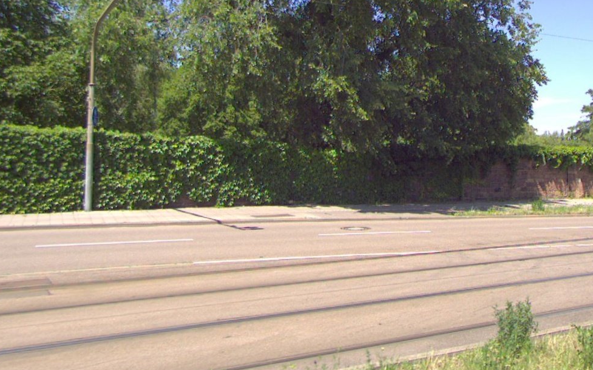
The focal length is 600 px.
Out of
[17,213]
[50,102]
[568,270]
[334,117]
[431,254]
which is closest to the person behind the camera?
[568,270]

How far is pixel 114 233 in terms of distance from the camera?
12805mm

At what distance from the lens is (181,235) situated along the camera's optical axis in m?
12.7

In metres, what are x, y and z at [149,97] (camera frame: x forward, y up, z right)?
(70.89, 9.89, -17.00)

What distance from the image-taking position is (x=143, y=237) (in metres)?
12.3

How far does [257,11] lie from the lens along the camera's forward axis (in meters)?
19.4

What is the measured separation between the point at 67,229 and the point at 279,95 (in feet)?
33.2

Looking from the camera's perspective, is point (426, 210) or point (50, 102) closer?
point (426, 210)

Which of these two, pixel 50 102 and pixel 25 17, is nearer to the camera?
pixel 50 102

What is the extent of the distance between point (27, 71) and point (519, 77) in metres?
18.9

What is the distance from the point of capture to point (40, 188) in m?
18.2

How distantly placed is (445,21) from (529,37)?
19.6 ft

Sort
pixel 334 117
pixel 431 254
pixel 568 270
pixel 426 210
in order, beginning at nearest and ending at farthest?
pixel 568 270, pixel 431 254, pixel 426 210, pixel 334 117

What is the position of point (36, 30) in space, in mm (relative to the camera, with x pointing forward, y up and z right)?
(28607, 6954, -12014)

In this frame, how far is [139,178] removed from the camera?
762 inches

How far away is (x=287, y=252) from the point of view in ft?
34.5

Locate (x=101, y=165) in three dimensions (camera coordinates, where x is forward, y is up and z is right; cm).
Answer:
(1899, 59, -595)

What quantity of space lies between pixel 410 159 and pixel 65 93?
14.7m

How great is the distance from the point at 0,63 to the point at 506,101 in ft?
69.3

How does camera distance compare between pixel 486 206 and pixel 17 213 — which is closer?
pixel 17 213

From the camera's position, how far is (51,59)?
23226 mm

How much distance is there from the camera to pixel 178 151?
1997 cm

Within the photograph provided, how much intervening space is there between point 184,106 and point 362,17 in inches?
1889
